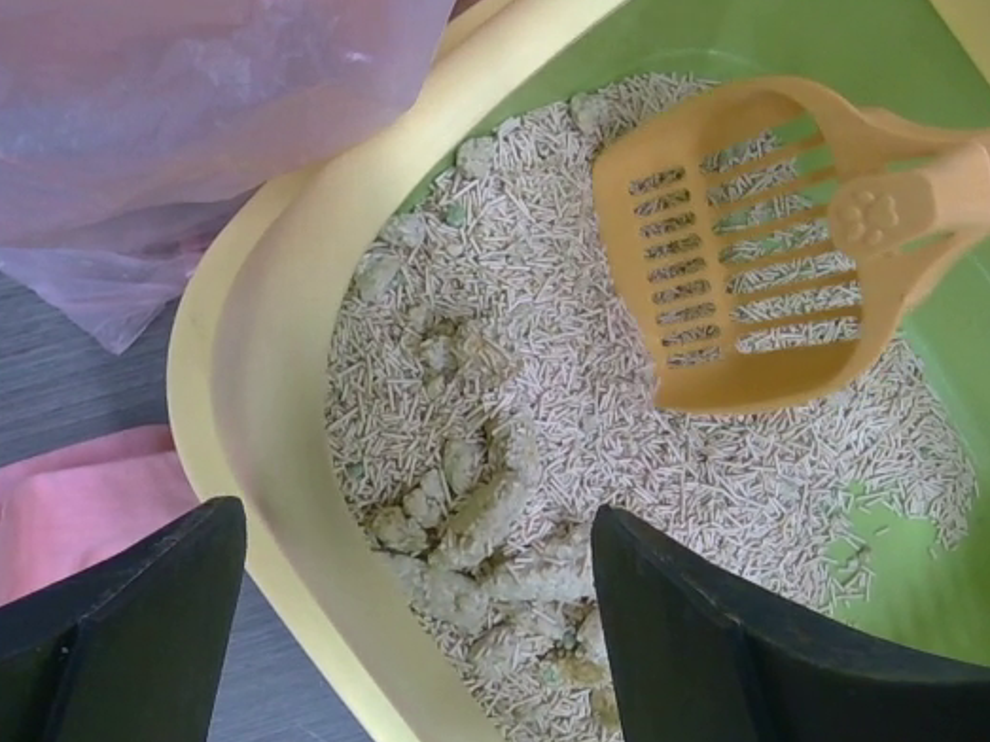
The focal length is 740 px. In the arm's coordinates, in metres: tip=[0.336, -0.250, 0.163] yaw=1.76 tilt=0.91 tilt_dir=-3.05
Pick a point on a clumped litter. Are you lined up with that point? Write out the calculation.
Clumped litter: at (491, 411)
Going straight down, the gripper lands at: (375, 487)
Offset right in the image ≈ 0.040 m
Offset up in the image ≈ 0.027 m
Image right, in the arm's axes = (cos(yaw), sin(yaw)) = (cos(1.76), sin(1.76)) = (-0.188, 0.982)
Image up, in the arm's axes = (-sin(yaw), cos(yaw)) = (-0.982, -0.188)
Move = offset right × image right + offset up × image up = 0.040 × (-0.188, 0.982) + 0.027 × (-0.982, -0.188) = (-0.034, 0.034) m
New position = tip + move = (0.336, -0.250) + (-0.034, 0.034) = (0.302, -0.216) m
Length of the move = √((-0.034)² + 0.034²) = 0.048 m
Lined up (within 0.02 m)? 0.048 ≥ 0.02, so no
